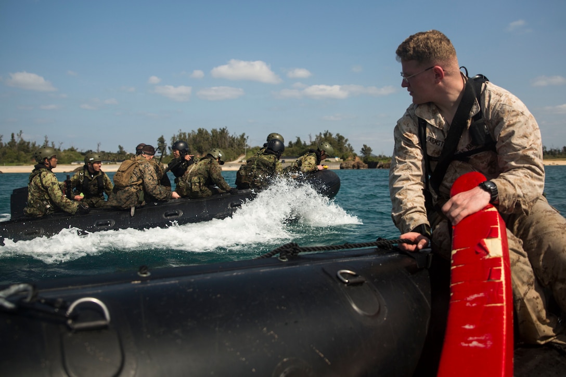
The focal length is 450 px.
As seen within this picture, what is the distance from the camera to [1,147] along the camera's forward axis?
259ft

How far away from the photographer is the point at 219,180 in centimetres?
1098

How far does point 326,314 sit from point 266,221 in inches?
333

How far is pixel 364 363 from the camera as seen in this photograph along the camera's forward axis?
2.00m

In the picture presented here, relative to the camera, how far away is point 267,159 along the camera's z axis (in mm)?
11859

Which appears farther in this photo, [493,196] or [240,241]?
[240,241]

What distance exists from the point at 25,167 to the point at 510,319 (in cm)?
7018

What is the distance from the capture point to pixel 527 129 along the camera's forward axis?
103 inches

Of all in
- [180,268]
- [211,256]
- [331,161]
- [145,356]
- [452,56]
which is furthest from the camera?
[331,161]

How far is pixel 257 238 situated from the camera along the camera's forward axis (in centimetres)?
912

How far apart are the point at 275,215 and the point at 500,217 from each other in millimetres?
8631

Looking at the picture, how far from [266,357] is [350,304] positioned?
0.51m

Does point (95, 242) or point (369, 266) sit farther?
point (95, 242)

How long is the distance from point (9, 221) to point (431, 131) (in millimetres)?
8310

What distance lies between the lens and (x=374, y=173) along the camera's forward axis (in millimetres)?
50500

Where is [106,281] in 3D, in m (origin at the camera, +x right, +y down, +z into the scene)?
(-0.80, 0.42, 2.05)

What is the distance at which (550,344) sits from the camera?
243 centimetres

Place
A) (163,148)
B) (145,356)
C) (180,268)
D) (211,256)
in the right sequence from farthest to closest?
(163,148), (211,256), (180,268), (145,356)

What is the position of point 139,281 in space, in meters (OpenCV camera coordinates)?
(-0.64, 0.42, 2.00)

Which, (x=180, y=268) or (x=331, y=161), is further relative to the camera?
(x=331, y=161)

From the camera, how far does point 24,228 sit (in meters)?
8.44

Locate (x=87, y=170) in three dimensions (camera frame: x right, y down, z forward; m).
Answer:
(-4.50, -0.41, 10.34)

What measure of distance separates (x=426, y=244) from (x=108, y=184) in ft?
30.8
